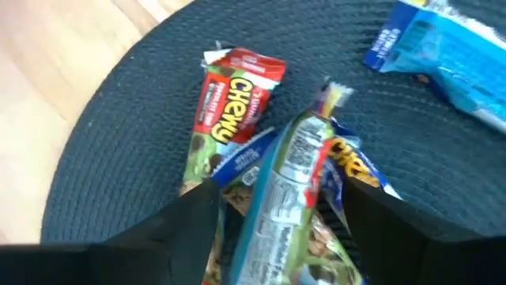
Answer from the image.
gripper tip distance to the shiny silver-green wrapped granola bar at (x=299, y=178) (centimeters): 1.4
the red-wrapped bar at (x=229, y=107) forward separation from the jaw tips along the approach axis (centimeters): 2.9
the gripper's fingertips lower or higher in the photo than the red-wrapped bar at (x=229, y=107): lower
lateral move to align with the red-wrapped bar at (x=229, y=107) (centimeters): left: 2.4
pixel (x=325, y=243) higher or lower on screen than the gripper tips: lower
